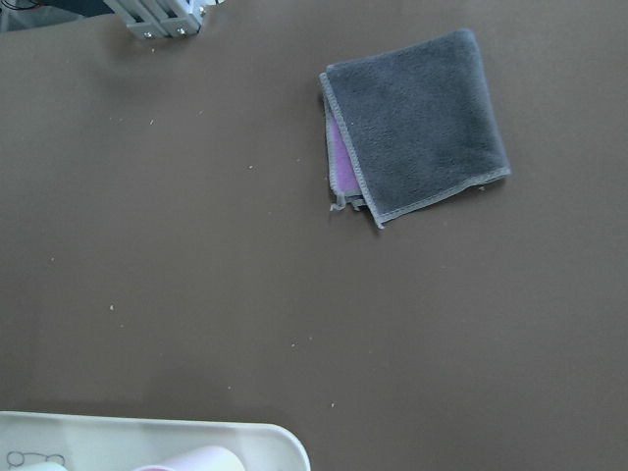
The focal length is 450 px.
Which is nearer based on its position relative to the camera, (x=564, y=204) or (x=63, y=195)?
(x=564, y=204)

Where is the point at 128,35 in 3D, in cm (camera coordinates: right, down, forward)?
(-18.2, -19.3, 44.0)

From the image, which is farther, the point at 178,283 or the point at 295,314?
the point at 178,283

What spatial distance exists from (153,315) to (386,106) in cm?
25.9

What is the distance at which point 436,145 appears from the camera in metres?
0.343

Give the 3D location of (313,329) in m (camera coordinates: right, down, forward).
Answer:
(-0.001, 0.074, 0.352)

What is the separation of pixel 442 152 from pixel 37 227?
1.223 feet

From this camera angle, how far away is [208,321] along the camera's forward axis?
373mm

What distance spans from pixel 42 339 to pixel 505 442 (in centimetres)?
39.1

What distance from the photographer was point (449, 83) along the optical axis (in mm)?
348

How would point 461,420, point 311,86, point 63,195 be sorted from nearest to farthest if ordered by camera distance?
point 461,420 < point 311,86 < point 63,195

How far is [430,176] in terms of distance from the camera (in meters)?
0.340

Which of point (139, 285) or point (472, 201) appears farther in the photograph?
point (139, 285)

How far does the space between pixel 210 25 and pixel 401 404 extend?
0.366 metres

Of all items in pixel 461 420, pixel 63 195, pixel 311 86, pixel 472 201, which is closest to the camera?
pixel 461 420

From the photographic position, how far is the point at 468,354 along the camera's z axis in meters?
0.323

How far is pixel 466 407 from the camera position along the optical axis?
1.043ft

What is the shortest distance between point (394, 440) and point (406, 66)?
0.926 feet

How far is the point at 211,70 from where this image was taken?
0.411 metres

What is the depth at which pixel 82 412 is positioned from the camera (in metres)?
0.387

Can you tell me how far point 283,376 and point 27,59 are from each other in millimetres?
413

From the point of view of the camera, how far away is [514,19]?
0.354 metres

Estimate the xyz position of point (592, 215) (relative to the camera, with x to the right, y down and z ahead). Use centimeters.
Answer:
(19.5, -1.3, 31.9)
